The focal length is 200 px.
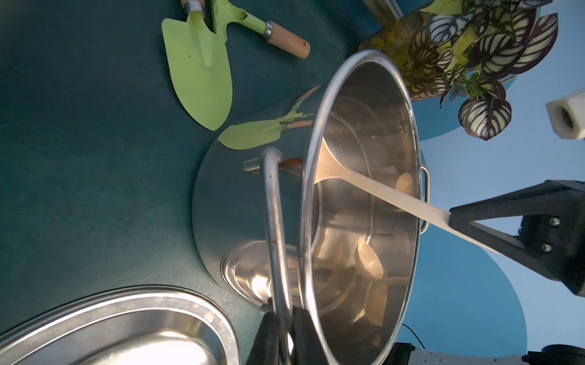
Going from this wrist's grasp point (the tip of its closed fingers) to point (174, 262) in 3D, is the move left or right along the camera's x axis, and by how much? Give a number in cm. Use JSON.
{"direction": "left", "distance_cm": 12.1}

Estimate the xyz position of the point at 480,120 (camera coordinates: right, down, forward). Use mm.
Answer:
(301, -101, 321)

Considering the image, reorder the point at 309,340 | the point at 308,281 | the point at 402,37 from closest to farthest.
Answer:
the point at 309,340
the point at 308,281
the point at 402,37

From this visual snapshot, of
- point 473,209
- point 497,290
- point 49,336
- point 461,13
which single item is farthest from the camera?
point 497,290

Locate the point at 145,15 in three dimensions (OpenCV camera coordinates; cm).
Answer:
(-13.7, -15.5, 19.3)

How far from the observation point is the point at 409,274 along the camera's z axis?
0.27m

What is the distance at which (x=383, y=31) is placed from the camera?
40.4 cm

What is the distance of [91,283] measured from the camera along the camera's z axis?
0.17m

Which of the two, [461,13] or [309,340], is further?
[461,13]

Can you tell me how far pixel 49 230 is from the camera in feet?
0.50

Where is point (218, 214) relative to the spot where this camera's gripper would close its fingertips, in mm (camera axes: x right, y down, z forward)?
(-65, -29, 91)

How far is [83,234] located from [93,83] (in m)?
0.12

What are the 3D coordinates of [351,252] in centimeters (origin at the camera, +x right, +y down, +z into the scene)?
(9.4, 9.0, 30.9)

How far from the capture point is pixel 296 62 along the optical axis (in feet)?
1.11

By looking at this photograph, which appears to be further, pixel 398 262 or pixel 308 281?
pixel 398 262

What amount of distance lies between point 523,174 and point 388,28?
0.46 m

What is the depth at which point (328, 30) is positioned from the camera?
1.314 feet

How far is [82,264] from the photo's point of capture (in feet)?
0.55

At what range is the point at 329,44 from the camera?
402 mm

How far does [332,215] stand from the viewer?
32.7cm

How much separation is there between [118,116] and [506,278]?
2.712ft

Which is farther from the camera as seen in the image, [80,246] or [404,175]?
[404,175]

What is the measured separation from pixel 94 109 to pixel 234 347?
0.912 ft

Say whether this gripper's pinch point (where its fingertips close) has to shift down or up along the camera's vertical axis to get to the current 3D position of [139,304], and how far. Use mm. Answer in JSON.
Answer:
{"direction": "down", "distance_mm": 49}

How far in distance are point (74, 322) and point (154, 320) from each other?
5.7 cm

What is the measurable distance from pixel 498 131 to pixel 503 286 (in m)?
0.45

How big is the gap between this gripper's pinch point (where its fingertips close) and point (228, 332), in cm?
20.7
